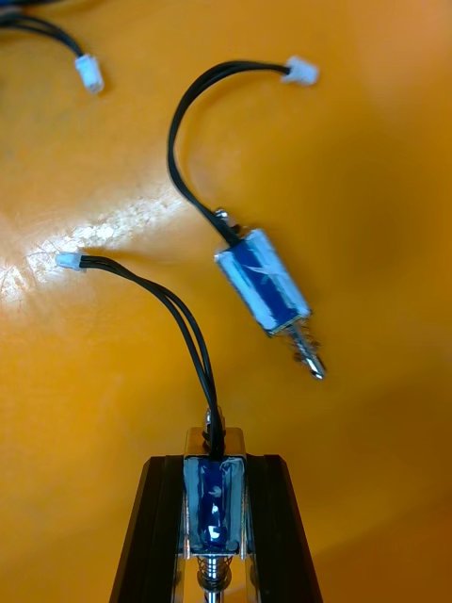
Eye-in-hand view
Quick one: depth of the white plug at (69, 260)? Report lengths in cm.
Approx. 11.8 cm
Give me the direct distance from the spot at pixel (397, 50) to the white plug at (69, 260). Report lengths in cm.
Approx. 11.6 cm
Is the separation between the yellow bin at (378, 189) and the camera under 20 cm?
Yes
Which is closer to the camera if you compare the spot at pixel (397, 50) and the spot at pixel (260, 411)?
The spot at pixel (397, 50)
